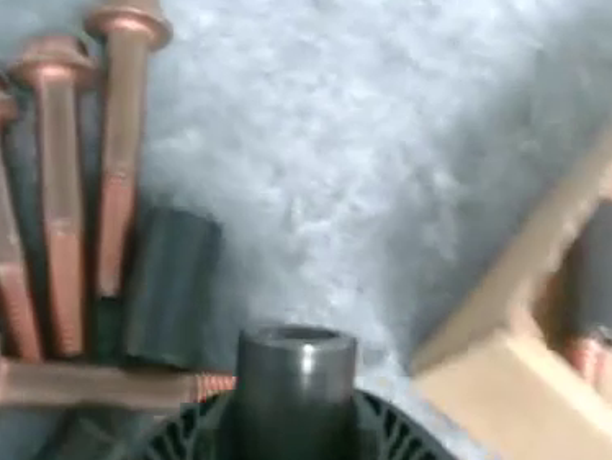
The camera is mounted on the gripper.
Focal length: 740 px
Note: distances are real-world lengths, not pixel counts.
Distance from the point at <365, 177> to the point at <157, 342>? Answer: around 6.8cm
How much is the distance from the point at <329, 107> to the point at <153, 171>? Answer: around 4.8cm
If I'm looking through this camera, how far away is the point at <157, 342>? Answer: around 14.8cm
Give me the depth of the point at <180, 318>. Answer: around 15.1cm
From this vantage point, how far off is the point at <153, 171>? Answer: around 17.4cm
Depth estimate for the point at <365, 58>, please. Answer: around 19.6cm
